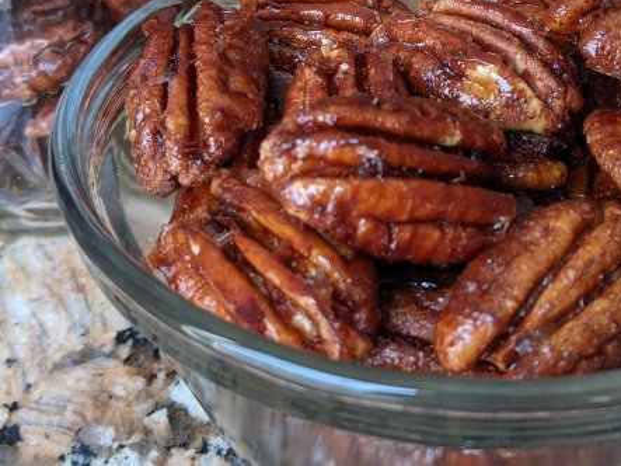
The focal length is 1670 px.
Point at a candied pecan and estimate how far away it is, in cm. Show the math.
Pixel: (391, 176)
Endpoints: (262, 145), (515, 207)
Size in the image = sqrt((515 - 262)**2 + (207 - 145)**2) = 260 px
True size ~ 3.0 cm
Distance from the camera = focal length * true size / size in the image = 1670 * 3.0 / 260 = 19.3 cm
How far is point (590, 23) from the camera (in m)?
0.216
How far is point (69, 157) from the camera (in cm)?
20.8
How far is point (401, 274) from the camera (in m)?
0.199
